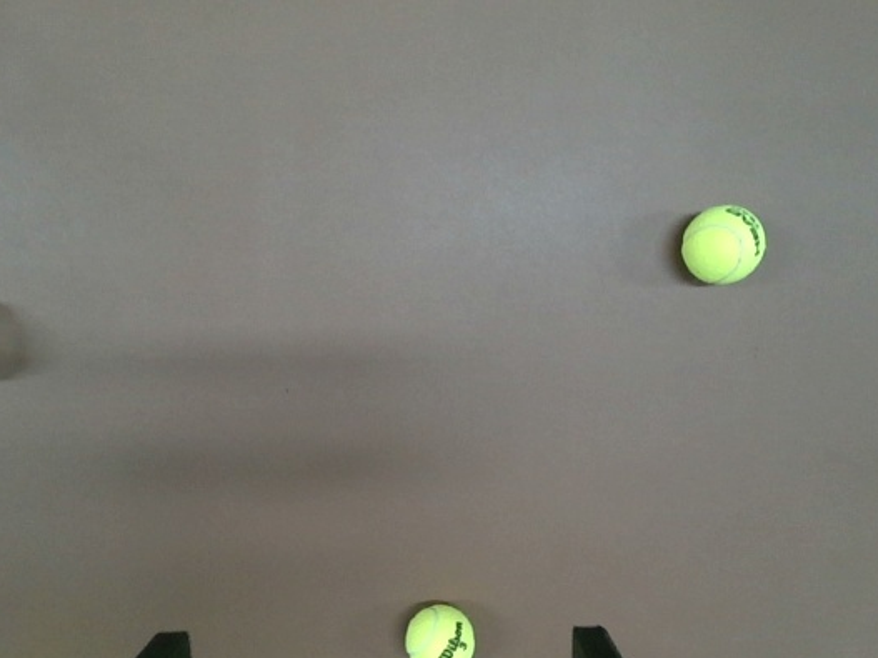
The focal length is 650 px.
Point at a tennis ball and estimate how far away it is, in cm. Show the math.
Pixel: (723, 249)
Edges: (723, 205), (723, 284)
Size in pixels = 284 − 205 = 79 px
Real size ≈ 6.6 cm
Depth = focal length × real size / size in pixels = 650 × 6.6 / 79 = 54.3 cm
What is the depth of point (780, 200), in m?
0.581
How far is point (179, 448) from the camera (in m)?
0.629
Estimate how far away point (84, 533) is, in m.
0.647
